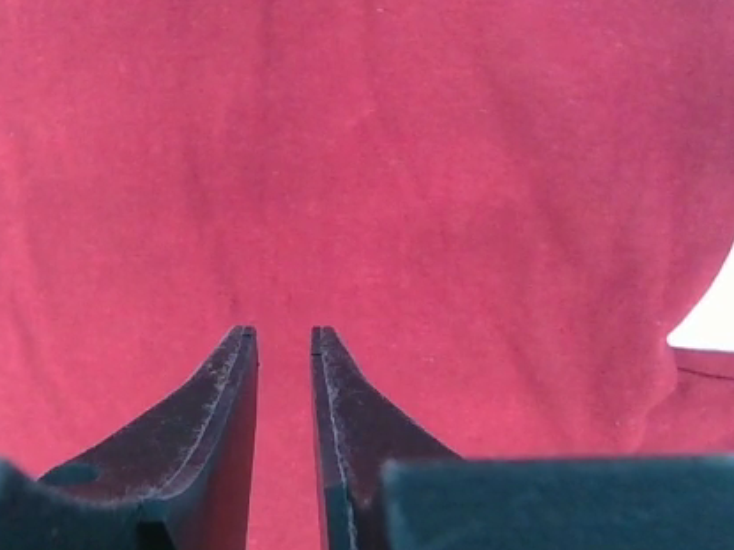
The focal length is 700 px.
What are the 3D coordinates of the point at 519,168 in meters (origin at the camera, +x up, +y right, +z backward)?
(0.032, 0.046, -0.214)

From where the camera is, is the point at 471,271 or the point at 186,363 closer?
the point at 471,271

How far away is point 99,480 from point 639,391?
20.5cm

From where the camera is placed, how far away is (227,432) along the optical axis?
0.305 feet

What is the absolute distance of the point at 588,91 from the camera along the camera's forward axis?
0.203 metres

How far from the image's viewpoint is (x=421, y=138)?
0.214m

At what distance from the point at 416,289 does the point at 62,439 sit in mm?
161

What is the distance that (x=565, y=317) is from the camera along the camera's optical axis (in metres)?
0.231

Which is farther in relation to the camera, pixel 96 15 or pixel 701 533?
pixel 96 15

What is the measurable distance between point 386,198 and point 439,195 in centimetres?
1.7

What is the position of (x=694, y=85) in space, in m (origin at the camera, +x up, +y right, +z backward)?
(0.053, 0.092, -0.200)

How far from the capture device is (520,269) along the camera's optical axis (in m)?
0.226

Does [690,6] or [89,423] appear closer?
[690,6]

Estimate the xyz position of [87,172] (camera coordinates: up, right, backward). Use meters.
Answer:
(0.035, -0.096, -0.230)

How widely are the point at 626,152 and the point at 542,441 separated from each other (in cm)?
10.4

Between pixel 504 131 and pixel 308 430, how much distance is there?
0.129 meters

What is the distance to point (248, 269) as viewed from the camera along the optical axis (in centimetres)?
23.8

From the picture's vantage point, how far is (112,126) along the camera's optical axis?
0.732 feet

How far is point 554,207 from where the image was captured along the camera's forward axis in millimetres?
217

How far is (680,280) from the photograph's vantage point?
222mm

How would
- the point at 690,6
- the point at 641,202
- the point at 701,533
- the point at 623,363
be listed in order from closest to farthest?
the point at 701,533 < the point at 690,6 < the point at 641,202 < the point at 623,363

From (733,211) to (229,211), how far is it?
0.510ft

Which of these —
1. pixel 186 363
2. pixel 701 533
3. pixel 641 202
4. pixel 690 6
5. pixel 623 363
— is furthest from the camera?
pixel 186 363
